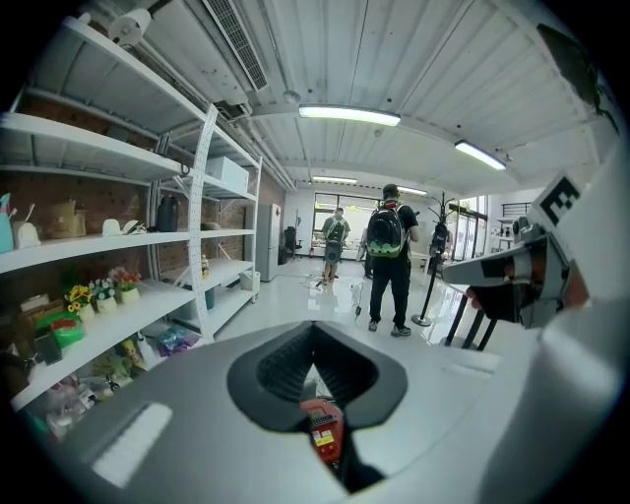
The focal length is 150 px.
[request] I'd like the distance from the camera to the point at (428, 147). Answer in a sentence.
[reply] Relative to the camera, the point at (428, 147) sits at a depth of 1.93 m.
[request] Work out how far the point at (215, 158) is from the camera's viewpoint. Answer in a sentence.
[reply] The estimated depth of the point at (215, 158) from the camera is 1.01 m.
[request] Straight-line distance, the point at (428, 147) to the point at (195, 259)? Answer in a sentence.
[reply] The direct distance between the point at (428, 147) and the point at (195, 259) works out to 3.56 m.
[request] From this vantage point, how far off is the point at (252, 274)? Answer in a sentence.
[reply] As far as I can tell, the point at (252, 274) is 1.77 m from the camera.
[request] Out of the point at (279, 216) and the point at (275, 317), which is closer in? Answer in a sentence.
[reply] Between the point at (275, 317) and the point at (279, 216), the nearer to the camera turns out to be the point at (275, 317).
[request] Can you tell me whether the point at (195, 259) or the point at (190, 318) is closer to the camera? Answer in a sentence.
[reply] Between the point at (195, 259) and the point at (190, 318), the lens is nearest to the point at (195, 259).
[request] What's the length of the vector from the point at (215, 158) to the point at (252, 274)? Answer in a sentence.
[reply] From the point at (215, 158) to the point at (252, 274) it is 1.31 m.
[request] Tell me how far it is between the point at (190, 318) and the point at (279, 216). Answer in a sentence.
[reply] The distance of the point at (190, 318) from the point at (279, 216) is about 2.23 m.
